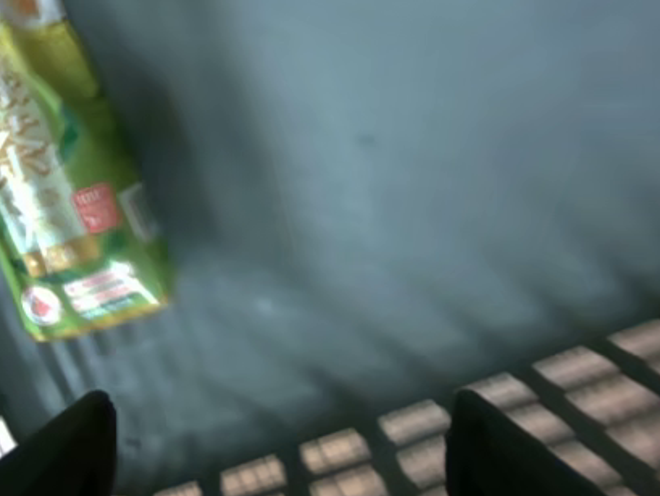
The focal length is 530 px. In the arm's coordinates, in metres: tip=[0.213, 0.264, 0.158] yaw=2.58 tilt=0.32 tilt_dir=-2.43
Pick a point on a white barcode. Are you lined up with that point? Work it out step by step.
White barcode: at (133, 197)
Going straight down, the gripper lands at: (241, 264)
Error right in the picture ≈ -0.039 m
Error up in the picture ≈ 0.032 m
Picture right, in the arm's axes = (cos(yaw), sin(yaw)) = (cos(2.58), sin(2.58)) = (-0.846, 0.533)
Picture up, in the arm's axes = (-sin(yaw), cos(yaw)) = (-0.533, -0.846)
Move = error right × picture right + error up × picture up = -0.039 × (-0.846, 0.533) + 0.032 × (-0.533, -0.846) = (0.016, -0.048) m
Goal = tip + move = (0.213, 0.264) + (0.016, -0.048) = (0.229, 0.216) m
Distance to move = √(0.016² + (-0.048)²) = 0.051 m
Lined up (within 0.02 m)? 0.051 ≥ 0.02, so no
